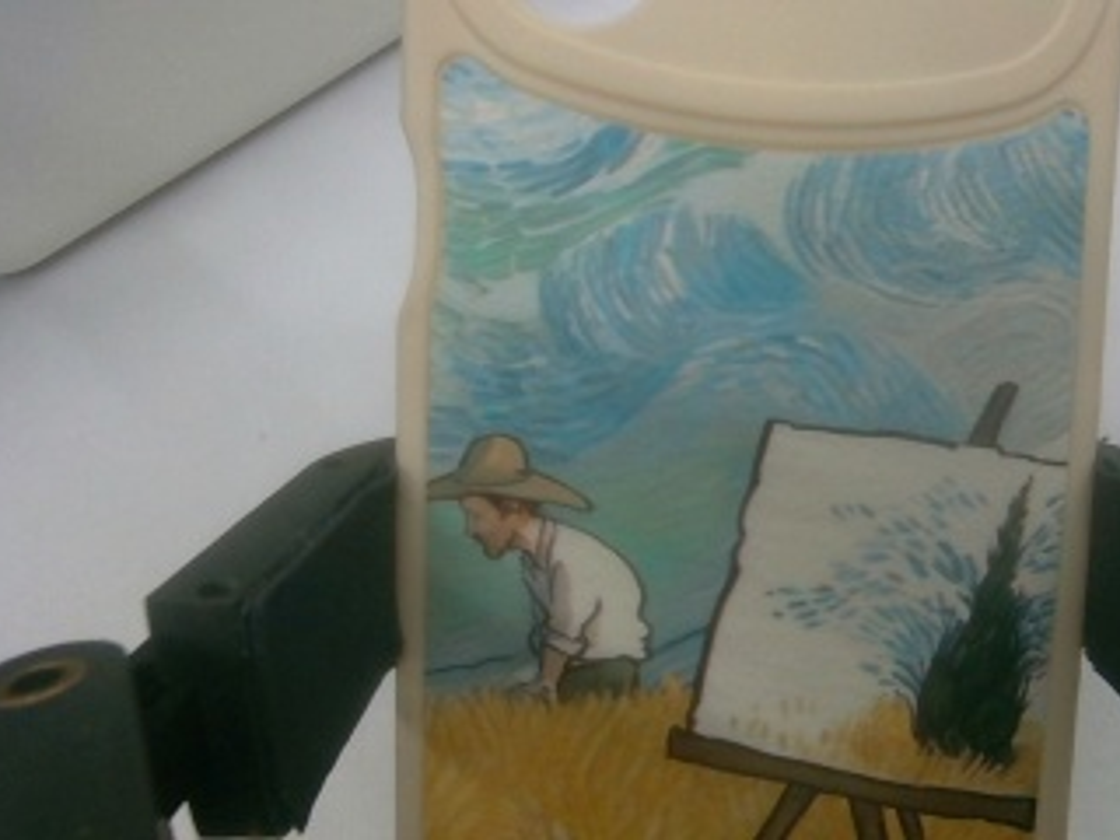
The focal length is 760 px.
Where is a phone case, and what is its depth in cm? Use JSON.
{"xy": [754, 316], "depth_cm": 7.1}
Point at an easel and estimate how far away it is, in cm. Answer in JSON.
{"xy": [810, 778], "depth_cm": 7.5}
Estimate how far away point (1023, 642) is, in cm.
7.5
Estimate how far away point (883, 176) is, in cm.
7.1
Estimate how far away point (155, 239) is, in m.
0.26
